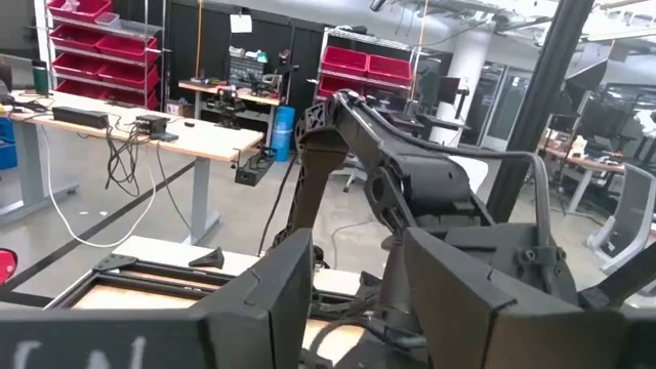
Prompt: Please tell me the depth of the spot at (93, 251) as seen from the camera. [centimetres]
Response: 208.8 cm

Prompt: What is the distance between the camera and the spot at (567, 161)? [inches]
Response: 186.3 in

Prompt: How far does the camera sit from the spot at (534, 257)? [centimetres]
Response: 18.5 cm

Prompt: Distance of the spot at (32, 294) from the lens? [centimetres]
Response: 168.4 cm

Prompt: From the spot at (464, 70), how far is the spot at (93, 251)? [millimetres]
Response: 4940 mm

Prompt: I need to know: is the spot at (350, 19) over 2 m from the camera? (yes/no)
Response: yes

